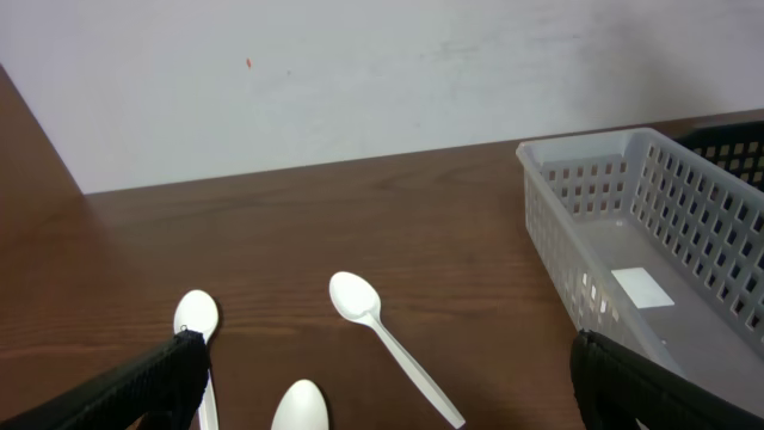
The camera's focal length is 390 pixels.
Q1. sideways move needed to align with the spoon near (x=356, y=300)?
A) 2 centimetres to the left B) 2 centimetres to the right
A1. A

Q2. Relative to my fingertips, how far to the side is the black basket near (x=728, y=143)?
A) 31 centimetres to the left B) 31 centimetres to the right
A2. B

Q3. Please tell me the depth of the black basket near (x=728, y=143) as seen from the camera.
A) 59 centimetres B) 35 centimetres
A3. B

Q4. What's the approach-axis offset to the spoon near (x=356, y=300) from the fingertips?
A) 33 centimetres B) 12 centimetres C) 19 centimetres
A4. C

